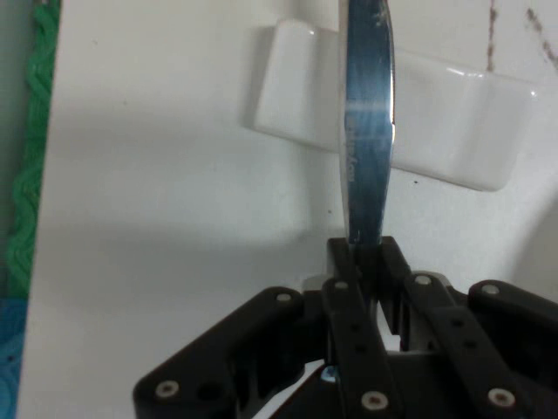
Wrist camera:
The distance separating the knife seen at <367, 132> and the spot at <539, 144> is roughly 9.1 cm.
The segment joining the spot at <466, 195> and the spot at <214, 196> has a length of 10.6 cm.
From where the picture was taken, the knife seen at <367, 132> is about 17.4 cm away.
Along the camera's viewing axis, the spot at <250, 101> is 22.3 cm out.
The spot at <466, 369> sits 10.2 cm from the camera.
